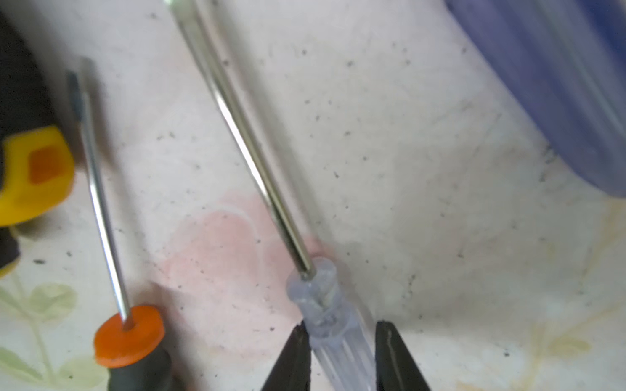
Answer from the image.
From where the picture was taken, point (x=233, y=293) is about 10.3 cm away.
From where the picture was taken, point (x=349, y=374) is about 11.1 cm away.
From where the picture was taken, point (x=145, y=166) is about 8.4 cm away.
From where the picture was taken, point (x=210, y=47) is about 6.6 cm away.
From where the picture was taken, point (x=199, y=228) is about 9.2 cm away.
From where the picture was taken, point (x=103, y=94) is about 7.6 cm away.
